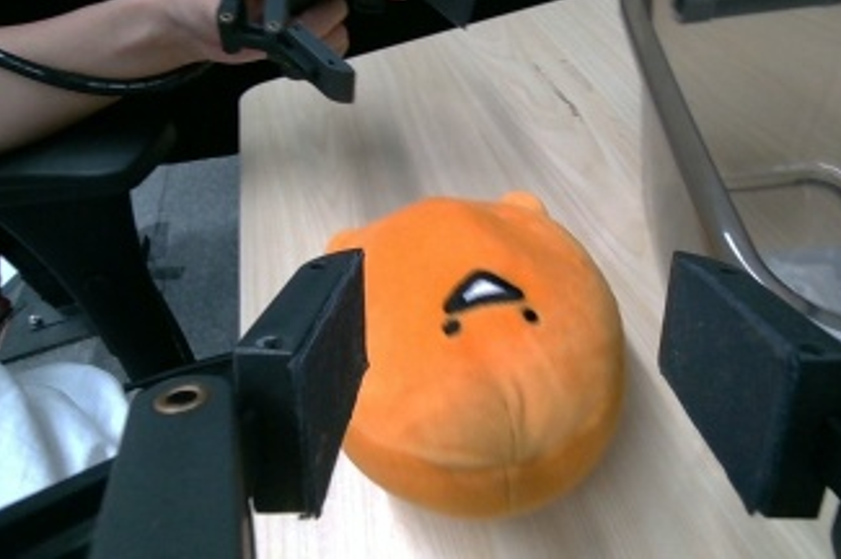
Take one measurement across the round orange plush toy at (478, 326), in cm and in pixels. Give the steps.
Physical size ≈ 11.6 cm
Opposite edges: (469, 203), (493, 515)
Apparent size = √((493 − 469)² + (515 − 203)²) = 313 px
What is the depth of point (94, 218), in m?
0.450
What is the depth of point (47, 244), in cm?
46.1
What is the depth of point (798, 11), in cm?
29.5
